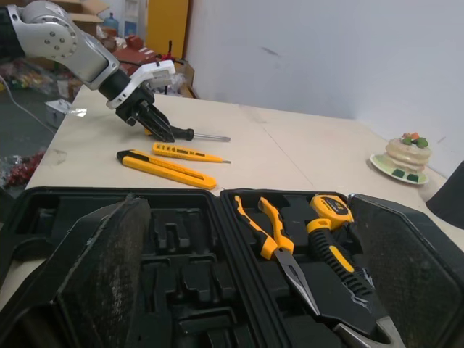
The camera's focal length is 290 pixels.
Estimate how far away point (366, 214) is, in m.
0.090
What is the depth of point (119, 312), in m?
0.070
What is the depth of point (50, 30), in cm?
34.6
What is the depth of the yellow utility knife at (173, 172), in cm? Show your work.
Actual span ≈ 14.5 cm
Edges: (117, 153), (215, 186)
Apparent span = √((215 - 117)² + (186 - 153)²) = 103 px
Distance = focal length · actual span / apparent span = 290 · 14.5 / 103 = 40.8 cm
